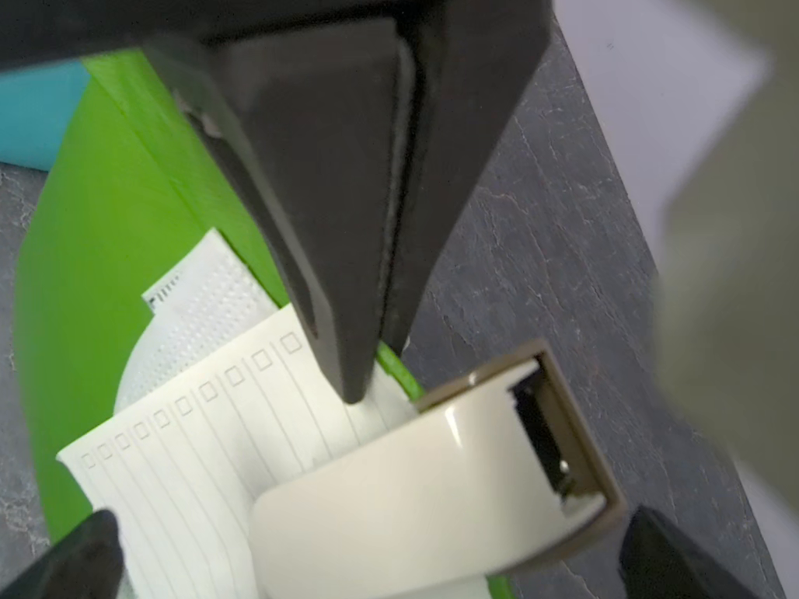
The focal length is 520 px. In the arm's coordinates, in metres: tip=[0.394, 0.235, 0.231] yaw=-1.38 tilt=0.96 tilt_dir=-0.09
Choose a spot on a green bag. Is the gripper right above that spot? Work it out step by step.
Green bag: pixel (136, 194)
Spot straight below the gripper: (374, 540)
Error right in the picture ≈ -0.053 m
Error up in the picture ≈ 0.071 m
Picture right, in the arm's axes = (cos(yaw), sin(yaw)) = (cos(-1.38), sin(-1.38)) = (0.190, -0.982)
Picture up, in the arm's axes = (-sin(yaw), cos(yaw)) = (0.982, 0.190)
Move = error right × picture right + error up × picture up = -0.053 × (0.190, -0.982) + 0.071 × (0.982, 0.190) = (0.060, 0.066) m
New position = tip + move = (0.394, 0.235) + (0.060, 0.066) = (0.454, 0.301) m
Distance to move = √(0.060² + 0.066²) = 0.089 m
Lined up (within 0.02 m)? 0.089 ≥ 0.02, so no
